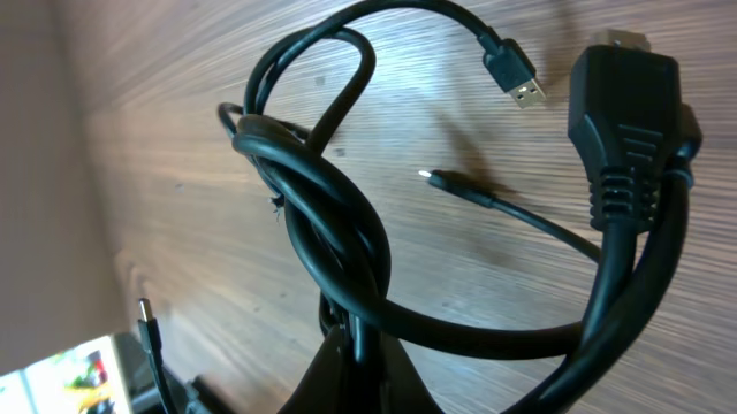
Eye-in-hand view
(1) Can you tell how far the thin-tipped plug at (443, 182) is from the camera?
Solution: Close to 220 mm.
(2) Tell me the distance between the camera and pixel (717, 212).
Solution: Pixel (717, 212) sits about 144 mm away.
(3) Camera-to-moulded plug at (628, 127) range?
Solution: 82 mm.
